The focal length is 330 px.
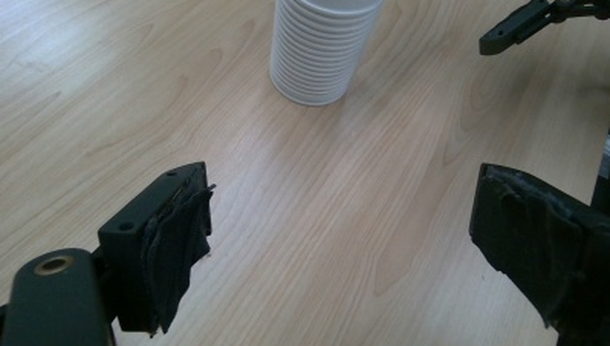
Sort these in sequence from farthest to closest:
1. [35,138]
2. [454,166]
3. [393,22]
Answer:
1. [393,22]
2. [454,166]
3. [35,138]

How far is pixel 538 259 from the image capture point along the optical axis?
7.3cm

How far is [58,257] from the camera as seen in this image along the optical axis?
0.216 feet

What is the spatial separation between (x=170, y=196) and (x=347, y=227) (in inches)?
7.21

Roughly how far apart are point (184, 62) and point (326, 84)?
12.6cm

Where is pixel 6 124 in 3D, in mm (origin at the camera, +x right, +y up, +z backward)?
(-216, 35, -240)

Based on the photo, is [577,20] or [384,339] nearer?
[384,339]

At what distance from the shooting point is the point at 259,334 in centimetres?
20.6

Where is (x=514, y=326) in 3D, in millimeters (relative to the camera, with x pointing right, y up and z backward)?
(150, -110, -233)

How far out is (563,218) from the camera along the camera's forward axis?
0.221 ft

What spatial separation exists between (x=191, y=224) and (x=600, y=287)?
3.51 inches

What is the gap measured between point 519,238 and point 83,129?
27.9 centimetres

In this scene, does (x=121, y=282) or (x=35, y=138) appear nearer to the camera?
(x=121, y=282)

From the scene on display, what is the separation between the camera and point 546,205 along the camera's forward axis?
0.071 meters

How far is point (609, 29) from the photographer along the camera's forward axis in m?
0.411

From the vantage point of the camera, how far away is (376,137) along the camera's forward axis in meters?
0.285

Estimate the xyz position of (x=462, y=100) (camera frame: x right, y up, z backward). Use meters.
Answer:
(0.152, 0.070, -0.320)

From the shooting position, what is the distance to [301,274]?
0.226 metres

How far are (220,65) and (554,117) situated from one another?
12.97 inches

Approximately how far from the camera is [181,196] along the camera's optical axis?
8.2cm

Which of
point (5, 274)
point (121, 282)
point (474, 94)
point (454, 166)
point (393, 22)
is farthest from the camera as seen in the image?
point (393, 22)

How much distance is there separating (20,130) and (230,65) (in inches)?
6.43

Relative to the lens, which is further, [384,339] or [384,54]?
[384,54]
